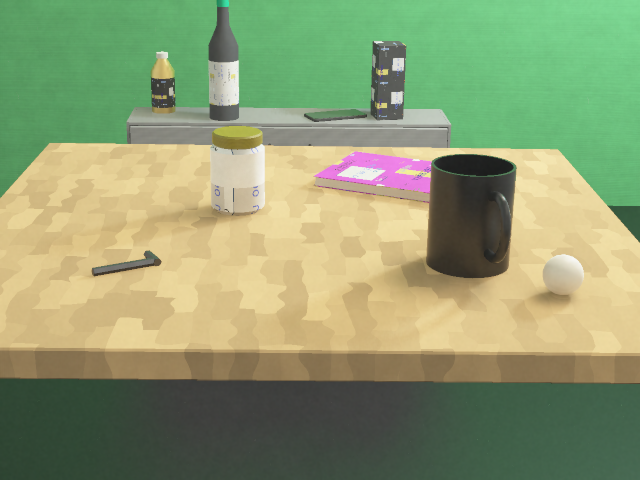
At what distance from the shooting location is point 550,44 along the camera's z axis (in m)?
3.599

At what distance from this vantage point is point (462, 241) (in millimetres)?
1080

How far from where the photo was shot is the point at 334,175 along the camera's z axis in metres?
1.390

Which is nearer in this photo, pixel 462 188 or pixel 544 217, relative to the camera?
pixel 462 188

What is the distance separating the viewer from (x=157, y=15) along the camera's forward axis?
138.42 inches

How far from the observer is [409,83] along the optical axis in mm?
3625

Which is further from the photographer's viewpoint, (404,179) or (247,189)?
(404,179)

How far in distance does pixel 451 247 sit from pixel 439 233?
0.019 m

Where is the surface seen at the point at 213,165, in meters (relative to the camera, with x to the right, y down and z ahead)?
(-0.125, -0.088, 1.257)

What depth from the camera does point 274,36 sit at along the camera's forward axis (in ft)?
11.660

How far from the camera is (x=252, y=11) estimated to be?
3.523 m

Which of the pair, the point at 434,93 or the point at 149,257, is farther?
the point at 434,93

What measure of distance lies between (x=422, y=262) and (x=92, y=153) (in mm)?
602

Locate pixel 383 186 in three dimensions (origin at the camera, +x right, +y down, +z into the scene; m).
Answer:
(0.080, -0.068, 1.349)

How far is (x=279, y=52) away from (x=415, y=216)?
2.384 meters

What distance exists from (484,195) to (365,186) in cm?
31.7

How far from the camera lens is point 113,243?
3.843ft
